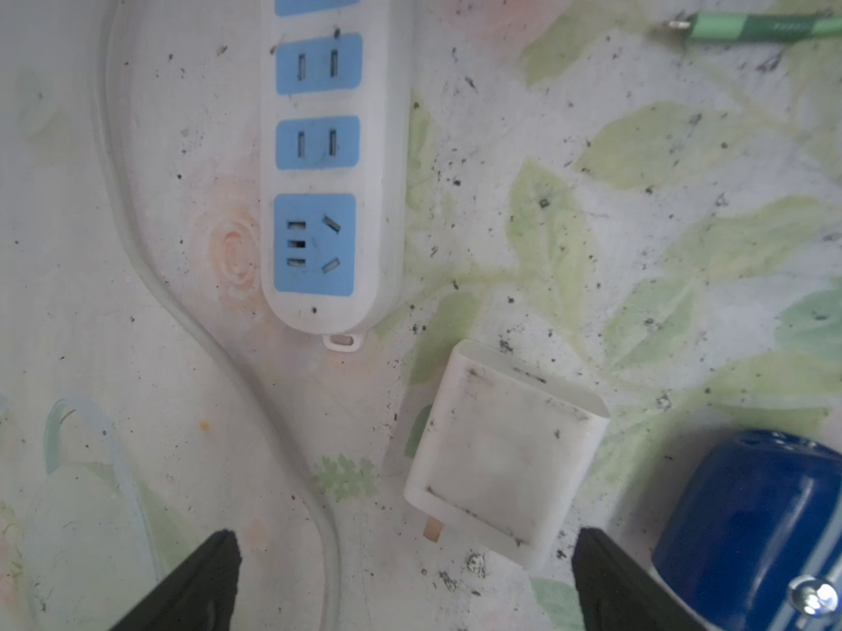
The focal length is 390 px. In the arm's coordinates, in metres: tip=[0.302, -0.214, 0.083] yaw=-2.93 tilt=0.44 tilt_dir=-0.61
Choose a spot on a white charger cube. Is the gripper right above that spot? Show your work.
White charger cube: at (517, 426)
Spot straight below the gripper: (452, 465)
Error right in the picture ~ 0.022 m
Error up in the picture ~ 0.016 m
Picture right, in the arm's axes = (cos(yaw), sin(yaw)) = (cos(-2.93), sin(-2.93)) = (-0.978, -0.210)
Picture up, in the arm's axes = (-sin(yaw), cos(yaw)) = (0.210, -0.978)
Move = error right * picture right + error up * picture up = 0.022 * (-0.978, -0.210) + 0.016 * (0.210, -0.978) = (-0.018, -0.020) m
Target = tip + move = (0.302, -0.214) + (-0.018, -0.020) = (0.284, -0.234) m
Distance to move = sqrt((-0.018)**2 + (-0.020)**2) = 0.027 m
Lined up (within 0.02 m)? 0.027 >= 0.02, so no
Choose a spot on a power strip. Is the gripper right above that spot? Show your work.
Power strip: at (336, 63)
Spot straight below the gripper: (452, 465)
Error right in the picture ~ -0.045 m
Error up in the picture ~ 0.133 m
Picture right, in the arm's axes = (cos(yaw), sin(yaw)) = (cos(-2.93), sin(-2.93)) = (-0.978, -0.210)
Picture up, in the arm's axes = (-sin(yaw), cos(yaw)) = (0.210, -0.978)
Move = error right * picture right + error up * picture up = -0.045 * (-0.978, -0.210) + 0.133 * (0.210, -0.978) = (0.072, -0.121) m
Target = tip + move = (0.302, -0.214) + (0.072, -0.121) = (0.374, -0.335) m
Distance to move = sqrt(0.072**2 + (-0.121)**2) = 0.141 m
Lined up (within 0.02 m)? 0.141 >= 0.02, so no
